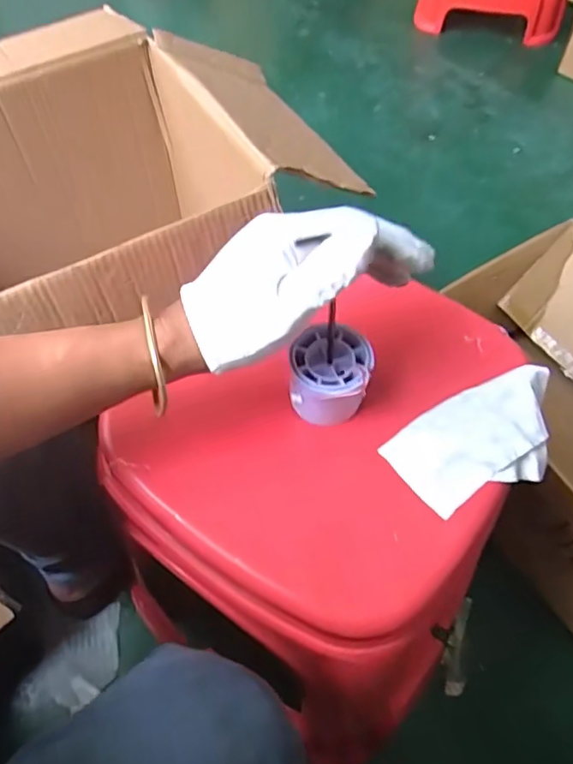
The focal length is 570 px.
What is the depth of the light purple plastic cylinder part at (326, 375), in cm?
38.9
